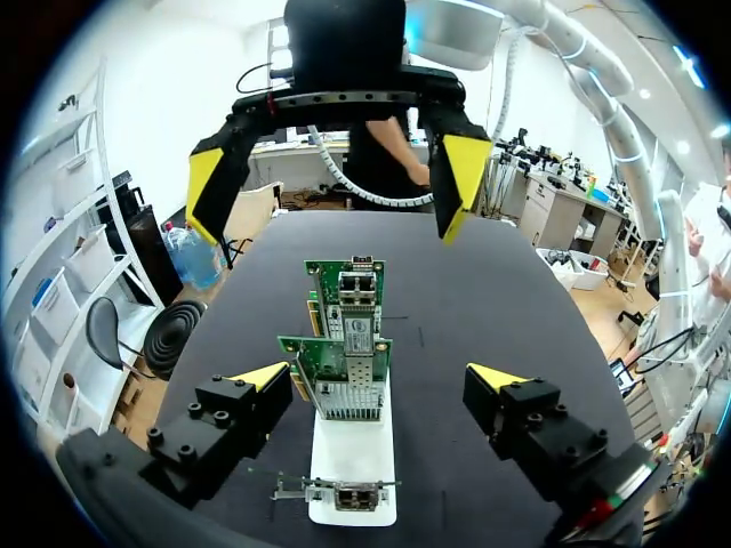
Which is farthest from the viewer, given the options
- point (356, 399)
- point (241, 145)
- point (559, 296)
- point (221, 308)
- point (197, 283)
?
point (197, 283)

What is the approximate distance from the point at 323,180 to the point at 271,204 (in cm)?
165.9

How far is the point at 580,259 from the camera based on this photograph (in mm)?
1585

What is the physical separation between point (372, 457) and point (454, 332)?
0.656 ft

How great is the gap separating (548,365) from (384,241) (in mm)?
394

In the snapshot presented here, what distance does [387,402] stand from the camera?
0.755 feet

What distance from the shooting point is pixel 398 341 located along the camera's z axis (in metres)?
0.308

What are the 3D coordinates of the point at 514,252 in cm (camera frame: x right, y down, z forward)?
(32.6, -6.2, 50.1)

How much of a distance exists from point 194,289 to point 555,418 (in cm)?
200.8

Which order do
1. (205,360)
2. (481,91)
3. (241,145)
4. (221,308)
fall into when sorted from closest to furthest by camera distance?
(241,145) → (205,360) → (221,308) → (481,91)

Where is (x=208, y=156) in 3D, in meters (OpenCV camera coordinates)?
(-0.076, -0.056, 0.079)

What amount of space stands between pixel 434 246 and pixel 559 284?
0.298 metres

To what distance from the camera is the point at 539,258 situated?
0.490 meters

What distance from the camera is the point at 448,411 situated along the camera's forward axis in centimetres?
23.0

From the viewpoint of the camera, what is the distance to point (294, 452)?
0.186m

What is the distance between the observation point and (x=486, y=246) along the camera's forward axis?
516 mm

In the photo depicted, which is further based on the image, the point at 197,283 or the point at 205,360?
the point at 197,283

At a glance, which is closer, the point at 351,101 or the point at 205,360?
the point at 351,101

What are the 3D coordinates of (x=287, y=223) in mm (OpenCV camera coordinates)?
(-228, -143, 571)

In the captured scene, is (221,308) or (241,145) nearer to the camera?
(241,145)

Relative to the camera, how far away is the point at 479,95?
2.055 metres

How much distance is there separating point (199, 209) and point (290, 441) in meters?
0.231

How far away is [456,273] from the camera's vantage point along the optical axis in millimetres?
427
